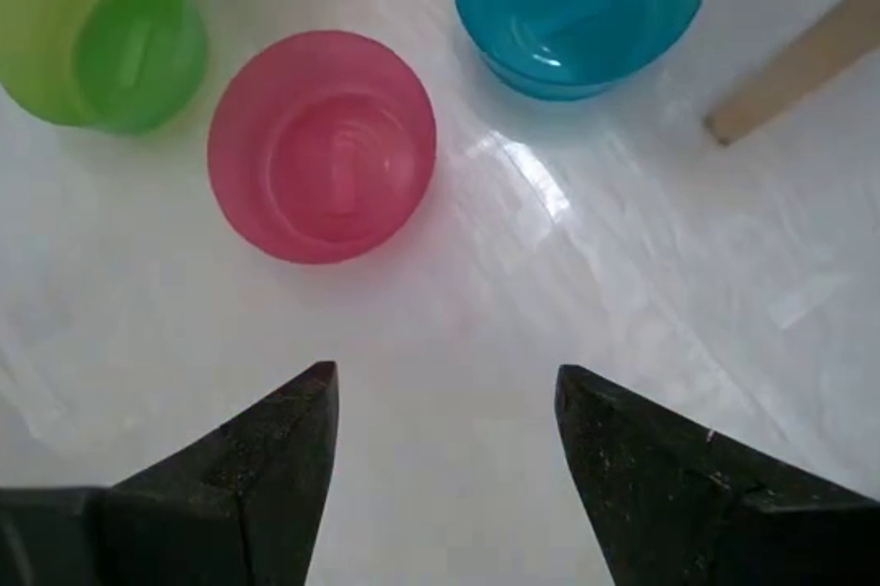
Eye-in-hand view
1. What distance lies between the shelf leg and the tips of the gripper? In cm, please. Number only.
21.9
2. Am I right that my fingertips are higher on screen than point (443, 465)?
Yes.
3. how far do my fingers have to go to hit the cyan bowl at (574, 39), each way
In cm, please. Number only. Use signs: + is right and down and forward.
8.6, -8.8, 23.4
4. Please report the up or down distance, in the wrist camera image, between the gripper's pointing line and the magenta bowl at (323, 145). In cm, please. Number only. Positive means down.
-2.9
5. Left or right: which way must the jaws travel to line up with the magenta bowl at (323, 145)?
left
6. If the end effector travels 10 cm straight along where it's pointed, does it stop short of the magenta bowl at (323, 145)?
Yes.
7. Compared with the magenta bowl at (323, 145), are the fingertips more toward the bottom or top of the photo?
Bottom.
